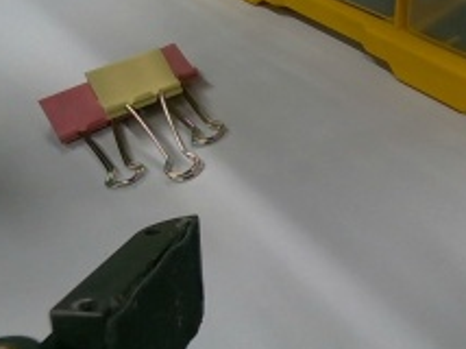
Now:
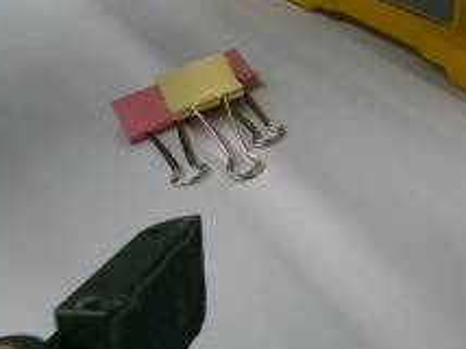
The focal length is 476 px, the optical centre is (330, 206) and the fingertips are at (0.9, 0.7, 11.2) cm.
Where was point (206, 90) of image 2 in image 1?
[141, 88]
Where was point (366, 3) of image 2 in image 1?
out of view
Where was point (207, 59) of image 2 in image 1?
[143, 56]
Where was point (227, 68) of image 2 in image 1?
[164, 65]
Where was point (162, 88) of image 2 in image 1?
[94, 86]
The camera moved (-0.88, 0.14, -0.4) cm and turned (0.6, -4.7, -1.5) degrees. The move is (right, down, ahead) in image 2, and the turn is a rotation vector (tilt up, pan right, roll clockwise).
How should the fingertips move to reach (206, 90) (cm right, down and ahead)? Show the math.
Same point in image 1: (141, 88)
Lens distortion: small
Corrected for the turn = (141, 88) rotated by (-0.6, 4.7, 1.5) degrees = (188, 92)
Parallax in x = 188 − 206 = -18 px
Pixels from centre = 188 − 330 = -142 px
Depth = (focal length × move right − pixels from centre × move ahead) / parallax = (476 × (-0.88) − (-142) × (-0.4)) / (-18) = (-418.88 − 56.8) / (-18) = -475.68 / (-18) = 26.4 cm
Right of the camera = (x − centre x) × depth / focal length = (206 − 330) × 26.4 / 476 = -6.9 cm
Down from the camera = (y − centre y) × depth / focal length = (90 − 206) × 26.4 / 476 = -6.4 cm
From the fingertips = (right, down, depth) − fingertips = (-6.9, -6.4, 26.4) − (0.9, 0.7, 11.2) = (-7.8, -7.1, 15.2) cm
Between the fingers? no
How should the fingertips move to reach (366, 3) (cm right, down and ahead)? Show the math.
Same point in image 1: out of view, so can't triangulate
Estimated depth ≈ 31.7 cm
Right of the camera = (x − centre x) × depth / focal length = (366 − 330) × 31.7 / 476 = 2.4 cm
Down from the camera = (y − centre y) × depth / focal length = (3 − 206) × 31.7 / 476 = -13.5 cm
From the fingertips = (right, down, depth) − fingertips = (2.4, -13.5, 31.7) − (0.9, 0.7, 11.2) = (1.5, -14.2, 20.5) cm
Between the fingers? no
